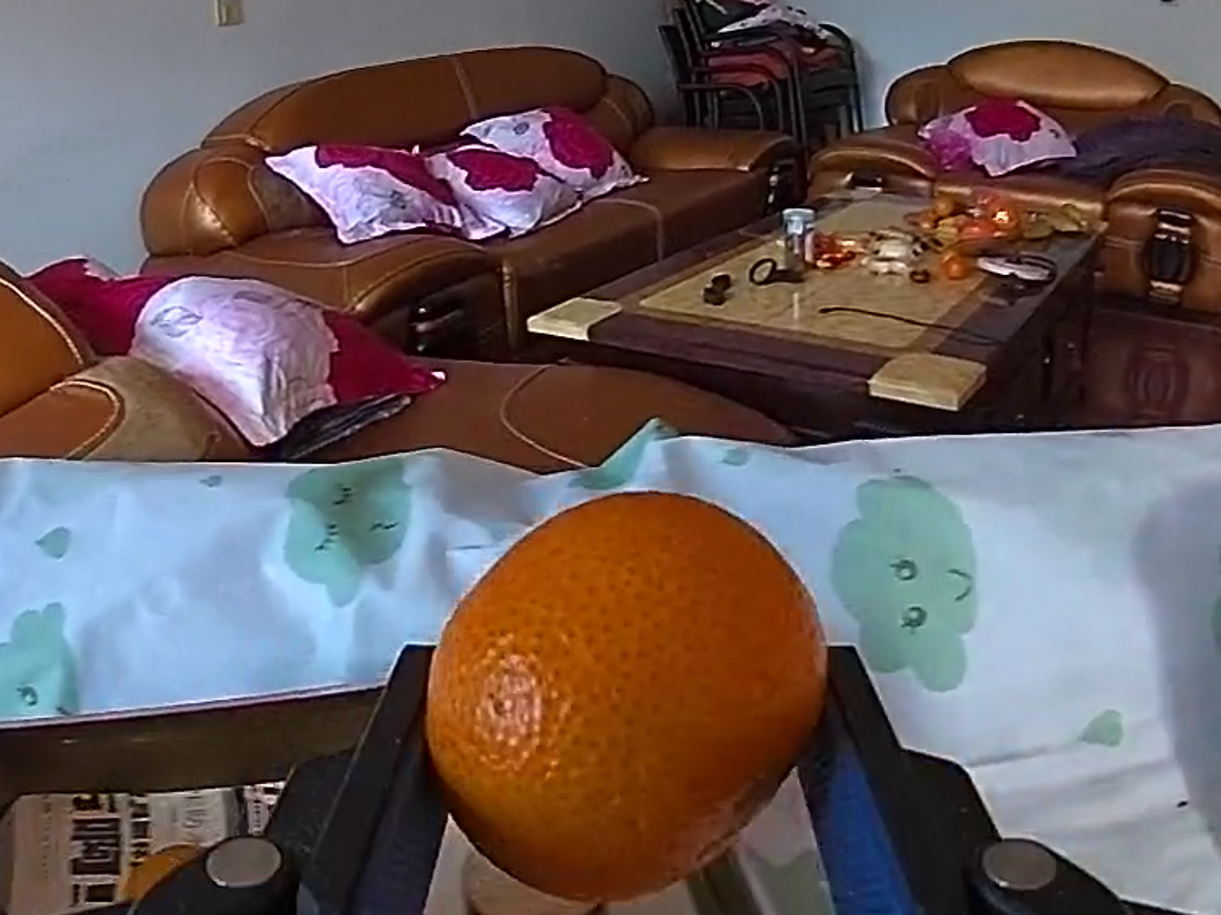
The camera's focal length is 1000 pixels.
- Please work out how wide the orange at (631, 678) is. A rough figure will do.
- 0.04 metres
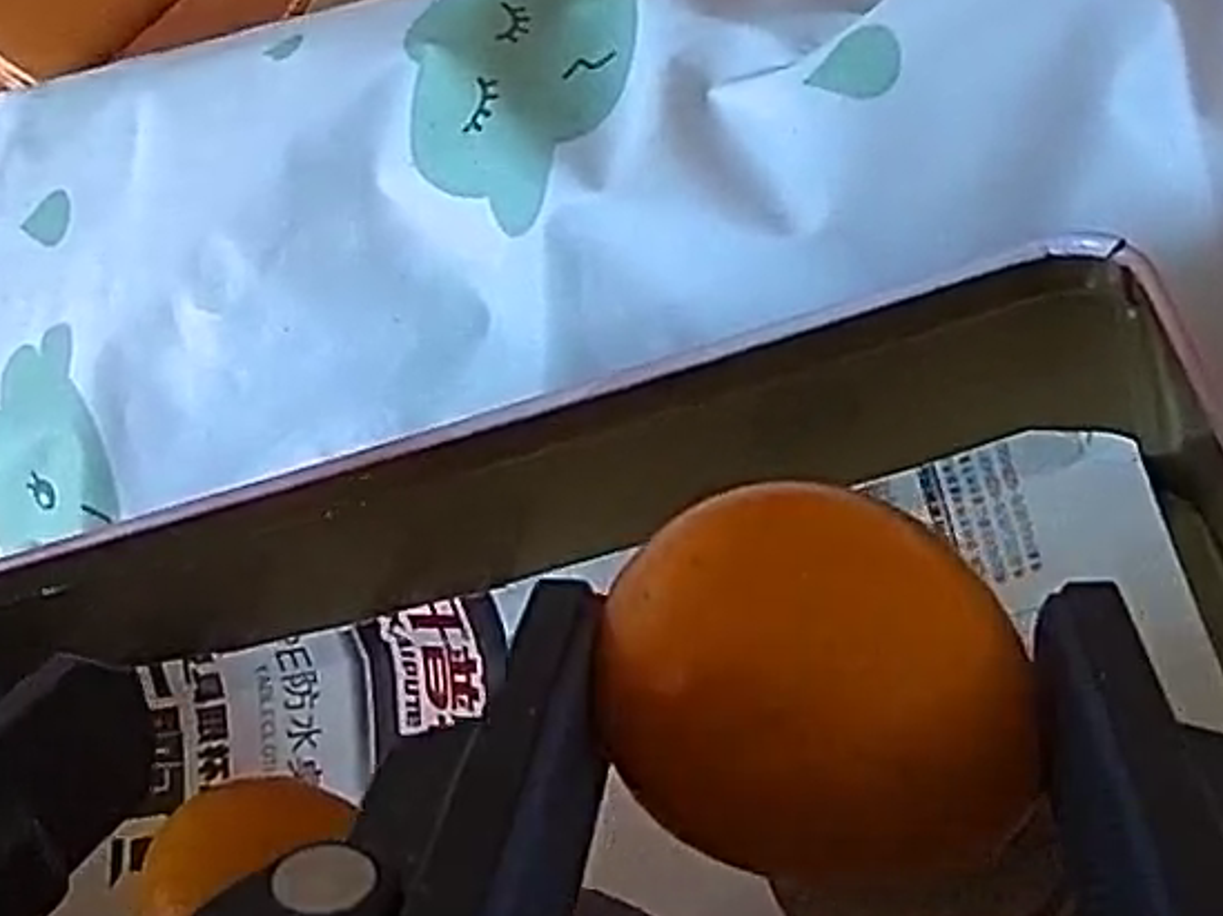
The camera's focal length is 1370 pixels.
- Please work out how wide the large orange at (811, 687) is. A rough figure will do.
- 0.03 metres
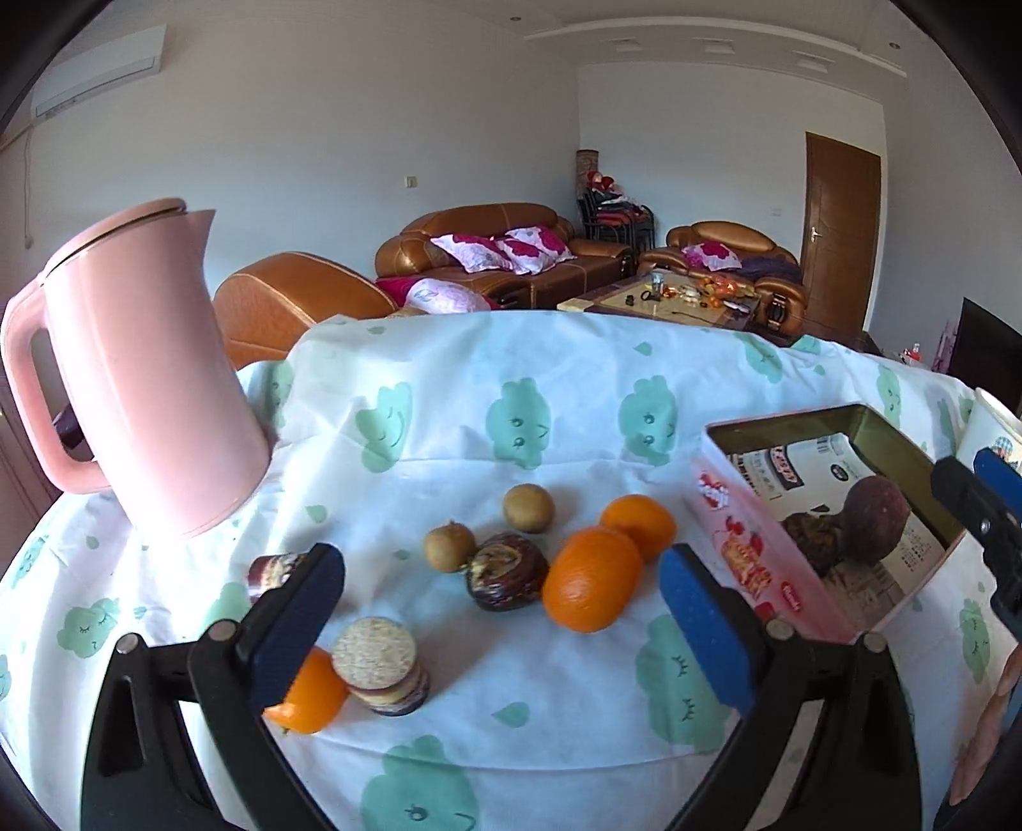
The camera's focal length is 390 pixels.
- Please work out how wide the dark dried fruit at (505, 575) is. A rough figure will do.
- 0.04 metres
